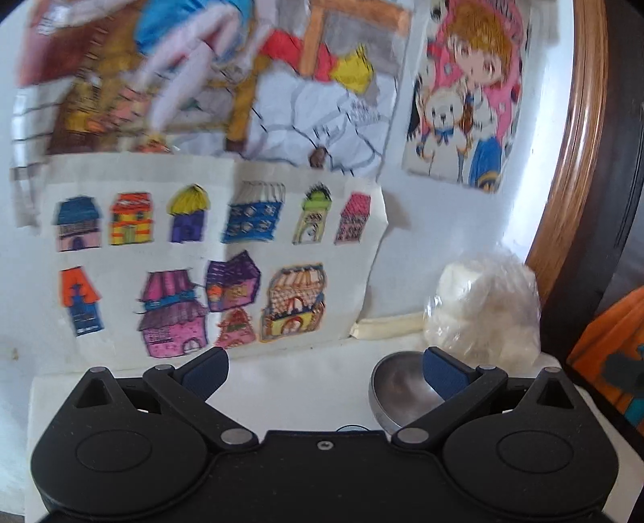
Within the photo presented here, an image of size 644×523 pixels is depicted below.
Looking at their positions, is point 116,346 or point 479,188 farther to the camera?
point 479,188

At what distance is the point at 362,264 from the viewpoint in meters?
0.374

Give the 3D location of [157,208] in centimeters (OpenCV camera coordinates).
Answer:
(-14.4, -5.9, 22.6)

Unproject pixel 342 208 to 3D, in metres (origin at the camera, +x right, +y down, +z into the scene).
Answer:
(0.019, -0.074, 0.320)

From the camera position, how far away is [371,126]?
284 millimetres

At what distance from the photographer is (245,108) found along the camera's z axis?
220 mm

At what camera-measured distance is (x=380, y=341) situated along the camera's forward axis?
41.8 centimetres

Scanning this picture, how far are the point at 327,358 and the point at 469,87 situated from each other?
1.351ft

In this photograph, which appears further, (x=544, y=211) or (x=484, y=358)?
(x=544, y=211)

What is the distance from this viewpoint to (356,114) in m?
0.269

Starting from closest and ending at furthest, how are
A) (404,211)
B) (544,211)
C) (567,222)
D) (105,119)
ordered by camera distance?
(105,119) < (404,211) < (567,222) < (544,211)

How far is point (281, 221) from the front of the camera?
0.962ft

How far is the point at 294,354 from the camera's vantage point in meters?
0.367

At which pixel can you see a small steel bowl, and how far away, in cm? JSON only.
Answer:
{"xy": [396, 392], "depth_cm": 30.1}

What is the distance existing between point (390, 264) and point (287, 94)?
25.5cm

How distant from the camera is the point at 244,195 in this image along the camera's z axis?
26.0cm

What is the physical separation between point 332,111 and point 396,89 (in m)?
0.083

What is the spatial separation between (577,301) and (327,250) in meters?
0.665
